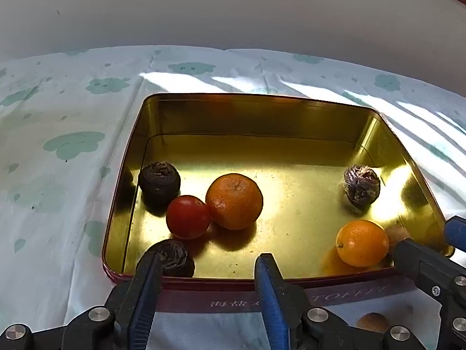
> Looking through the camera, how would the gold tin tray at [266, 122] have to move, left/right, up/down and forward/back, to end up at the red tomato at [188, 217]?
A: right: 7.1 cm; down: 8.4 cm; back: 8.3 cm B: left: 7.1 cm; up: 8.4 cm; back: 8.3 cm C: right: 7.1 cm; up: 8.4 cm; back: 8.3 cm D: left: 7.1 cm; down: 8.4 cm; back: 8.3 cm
D: left: 7.1 cm; down: 8.4 cm; back: 8.3 cm
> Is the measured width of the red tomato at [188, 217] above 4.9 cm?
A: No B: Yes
A: No
